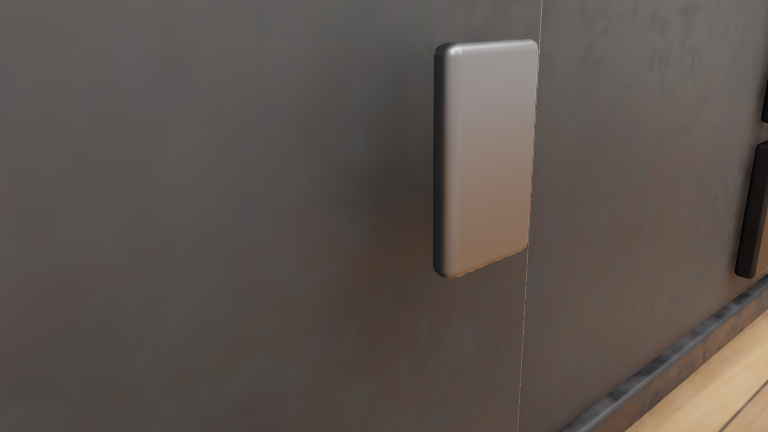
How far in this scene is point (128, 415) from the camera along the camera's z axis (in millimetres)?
313

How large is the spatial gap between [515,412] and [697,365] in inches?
19.98

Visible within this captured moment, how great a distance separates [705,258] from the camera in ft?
2.961

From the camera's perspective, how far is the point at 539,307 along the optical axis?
2.048 ft

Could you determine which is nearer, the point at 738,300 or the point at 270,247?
the point at 270,247

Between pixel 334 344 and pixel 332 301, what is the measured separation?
0.102ft

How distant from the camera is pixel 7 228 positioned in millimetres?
258

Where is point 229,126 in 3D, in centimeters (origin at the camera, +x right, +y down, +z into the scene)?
(-8.0, -4.7, 31.4)

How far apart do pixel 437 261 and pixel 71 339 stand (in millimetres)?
200

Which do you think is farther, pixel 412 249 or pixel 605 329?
pixel 605 329

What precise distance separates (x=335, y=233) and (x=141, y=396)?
14.2 cm

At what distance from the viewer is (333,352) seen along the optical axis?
0.398 m

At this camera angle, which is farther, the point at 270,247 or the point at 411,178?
the point at 411,178

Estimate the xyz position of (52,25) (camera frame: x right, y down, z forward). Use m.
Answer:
(-0.138, -0.079, 0.252)

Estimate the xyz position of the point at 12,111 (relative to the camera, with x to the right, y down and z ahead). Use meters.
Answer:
(-0.154, -0.043, 0.249)

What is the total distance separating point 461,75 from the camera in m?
0.327

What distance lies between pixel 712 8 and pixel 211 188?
683 millimetres

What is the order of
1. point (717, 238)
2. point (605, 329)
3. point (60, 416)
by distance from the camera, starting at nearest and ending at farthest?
point (60, 416), point (605, 329), point (717, 238)

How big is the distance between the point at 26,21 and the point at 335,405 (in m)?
0.289

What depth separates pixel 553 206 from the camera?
59.9 centimetres

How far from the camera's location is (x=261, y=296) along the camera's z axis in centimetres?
35.1

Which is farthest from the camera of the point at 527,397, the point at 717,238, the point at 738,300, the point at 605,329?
the point at 738,300

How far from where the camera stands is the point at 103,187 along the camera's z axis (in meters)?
0.280
